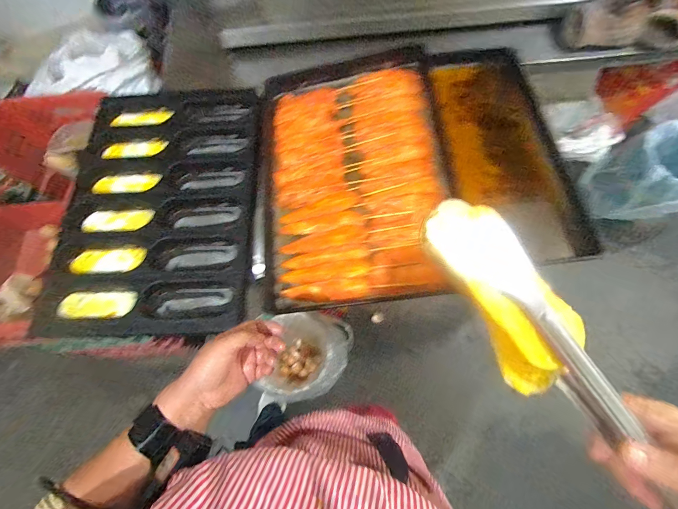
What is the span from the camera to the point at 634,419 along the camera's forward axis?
24.7 centimetres

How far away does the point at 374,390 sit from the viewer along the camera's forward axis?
1.30 m

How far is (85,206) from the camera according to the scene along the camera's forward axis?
698 millimetres

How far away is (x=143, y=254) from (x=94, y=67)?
2.684 feet

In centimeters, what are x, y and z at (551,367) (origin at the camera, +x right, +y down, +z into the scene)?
(17.0, 9.1, 25.4)

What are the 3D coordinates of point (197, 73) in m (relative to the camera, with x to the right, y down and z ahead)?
(-0.535, -0.682, 1.197)

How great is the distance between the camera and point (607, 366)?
148.5 centimetres

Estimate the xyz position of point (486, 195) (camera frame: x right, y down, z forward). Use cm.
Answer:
(33.4, -13.3, 71.9)

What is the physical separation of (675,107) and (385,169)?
4.837 feet

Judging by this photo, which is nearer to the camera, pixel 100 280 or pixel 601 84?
pixel 100 280

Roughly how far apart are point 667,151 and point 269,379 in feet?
5.81

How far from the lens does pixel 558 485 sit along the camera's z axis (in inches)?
44.65

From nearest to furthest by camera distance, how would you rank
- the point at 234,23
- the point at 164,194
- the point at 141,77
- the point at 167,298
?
the point at 167,298
the point at 164,194
the point at 234,23
the point at 141,77

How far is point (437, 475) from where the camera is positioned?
1175 mm

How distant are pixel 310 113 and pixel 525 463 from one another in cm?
141.7

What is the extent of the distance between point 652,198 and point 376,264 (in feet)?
4.35

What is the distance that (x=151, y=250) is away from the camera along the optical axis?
0.66 m

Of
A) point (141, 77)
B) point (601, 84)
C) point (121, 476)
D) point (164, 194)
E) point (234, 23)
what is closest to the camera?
point (121, 476)

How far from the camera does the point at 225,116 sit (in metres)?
0.82

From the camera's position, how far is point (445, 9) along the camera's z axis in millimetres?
1015

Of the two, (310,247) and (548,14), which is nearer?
(310,247)

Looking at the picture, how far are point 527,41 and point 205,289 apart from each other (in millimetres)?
1228

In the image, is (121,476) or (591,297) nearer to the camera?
(121,476)
